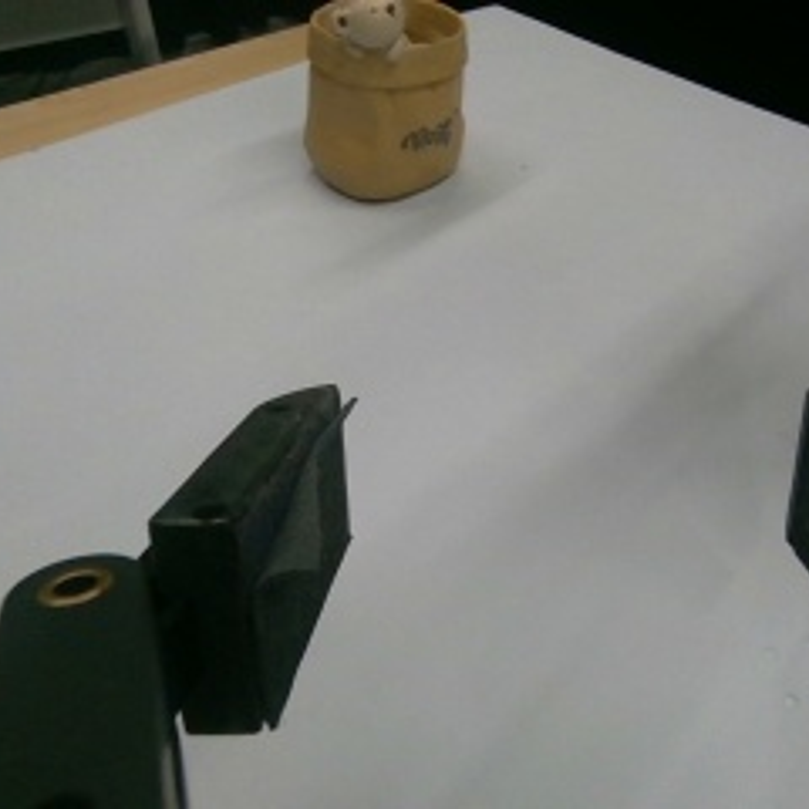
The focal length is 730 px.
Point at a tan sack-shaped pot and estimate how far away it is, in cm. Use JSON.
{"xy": [385, 92], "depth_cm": 34.5}
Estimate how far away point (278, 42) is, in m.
0.57
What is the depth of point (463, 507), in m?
0.26
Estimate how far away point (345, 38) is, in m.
0.33
